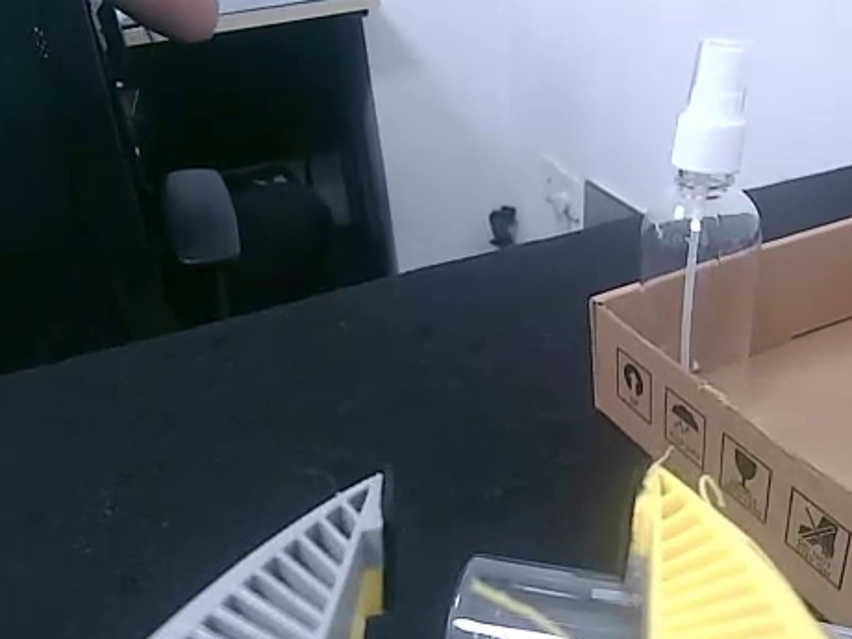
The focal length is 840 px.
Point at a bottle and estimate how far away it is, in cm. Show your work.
Position in the image: (701, 230)
Edge pixels: (649, 211), (758, 221)
Apparent span = √((758 - 649)² + (221 - 211)²) = 109 px
Physical span ≈ 4.0 cm
Depth = focal length × physical span / apparent span = 840 × 4.0 / 109 = 30.8 cm
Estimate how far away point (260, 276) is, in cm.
110.3
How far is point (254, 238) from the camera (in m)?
1.09
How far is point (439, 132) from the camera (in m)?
1.70
